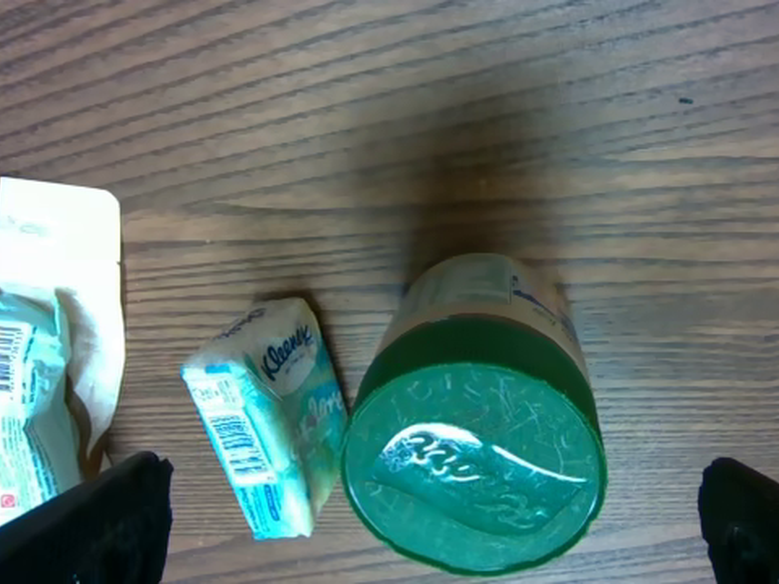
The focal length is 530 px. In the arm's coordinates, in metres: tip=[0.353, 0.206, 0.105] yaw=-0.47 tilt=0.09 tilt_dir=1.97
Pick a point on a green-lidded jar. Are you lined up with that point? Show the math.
Green-lidded jar: pixel (473, 463)
Going straight down, the gripper lands at: (455, 401)
Offset right in the picture ≈ 0.004 m
Offset up in the picture ≈ -0.017 m
Picture right, in the arm's axes = (cos(yaw), sin(yaw)) = (cos(-0.47), sin(-0.47)) = (0.892, -0.453)
Picture up, in the arm's axes = (-sin(yaw), cos(yaw)) = (0.453, 0.892)
Move = offset right · picture right + offset up · picture up = 0.004 · (0.892, -0.453) + (-0.017) · (0.453, 0.892) = (-0.004, -0.017) m
Target = tip + move = (0.353, 0.206) + (-0.004, -0.017) = (0.349, 0.189) m
Distance to move = √((-0.004)² + (-0.017)²) = 0.017 m
Lined up (within 0.02 m)? 0.017 < 0.02, so yes
